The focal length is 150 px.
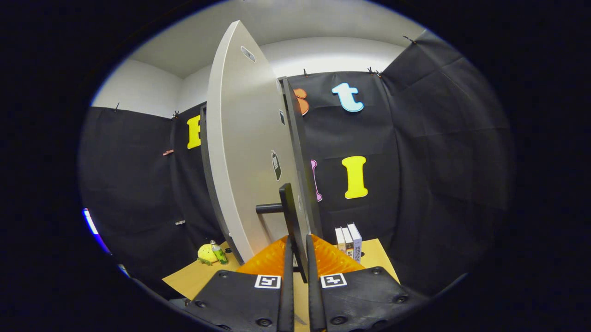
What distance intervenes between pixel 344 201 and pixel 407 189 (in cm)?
47.0

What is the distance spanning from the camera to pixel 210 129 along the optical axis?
0.107m

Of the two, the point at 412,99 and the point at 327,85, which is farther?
the point at 327,85

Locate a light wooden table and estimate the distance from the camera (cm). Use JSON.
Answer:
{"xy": [378, 258], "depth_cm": 56.4}

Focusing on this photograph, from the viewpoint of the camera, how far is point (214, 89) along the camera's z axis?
0.104 meters

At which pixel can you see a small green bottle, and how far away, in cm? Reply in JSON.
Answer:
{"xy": [218, 253], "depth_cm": 64.6}

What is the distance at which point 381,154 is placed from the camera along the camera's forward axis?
0.902 meters

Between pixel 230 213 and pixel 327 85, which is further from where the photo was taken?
pixel 327 85

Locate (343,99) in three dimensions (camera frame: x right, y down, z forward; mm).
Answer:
(303, -572, 896)

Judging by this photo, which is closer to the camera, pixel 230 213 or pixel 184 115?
pixel 230 213

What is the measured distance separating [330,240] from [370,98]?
1.207 meters

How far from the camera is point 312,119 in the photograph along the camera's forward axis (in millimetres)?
921

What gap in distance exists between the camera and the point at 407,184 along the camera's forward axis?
2.755 ft

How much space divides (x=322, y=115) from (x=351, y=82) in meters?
0.410

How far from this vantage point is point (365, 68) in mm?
873

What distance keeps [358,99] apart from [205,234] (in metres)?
1.654

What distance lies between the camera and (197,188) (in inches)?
37.40

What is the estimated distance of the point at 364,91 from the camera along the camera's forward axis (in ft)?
2.883

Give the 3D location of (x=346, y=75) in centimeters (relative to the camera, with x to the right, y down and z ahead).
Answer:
(35.7, -84.4, 88.4)
